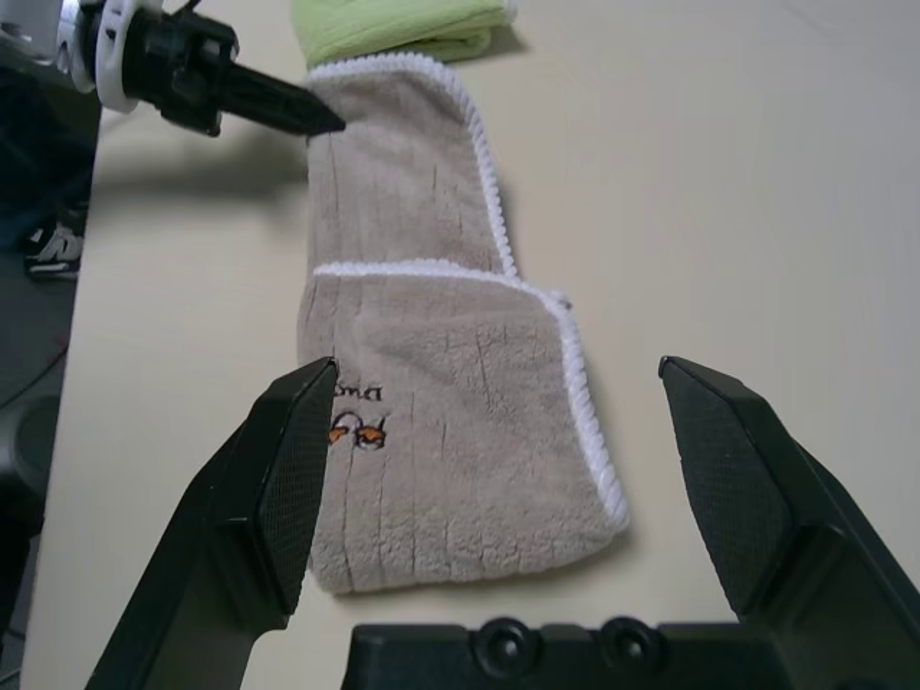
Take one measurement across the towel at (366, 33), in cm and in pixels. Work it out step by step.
Physical span ≈ 14.6 cm
Edge pixels: (296, 33), (490, 33)
Span in pixels = 490 - 296 = 194 px
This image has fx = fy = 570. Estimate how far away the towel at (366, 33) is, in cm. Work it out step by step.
Distance = focal length * physical span / span in pixels = 570 * 14.6 / 194 = 42.9 cm
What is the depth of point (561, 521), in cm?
22.9
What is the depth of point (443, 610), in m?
0.243
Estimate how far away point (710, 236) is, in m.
0.325
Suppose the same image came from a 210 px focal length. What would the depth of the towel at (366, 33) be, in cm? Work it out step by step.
Distance = focal length * physical span / span in pixels = 210 * 14.6 / 194 = 15.8 cm
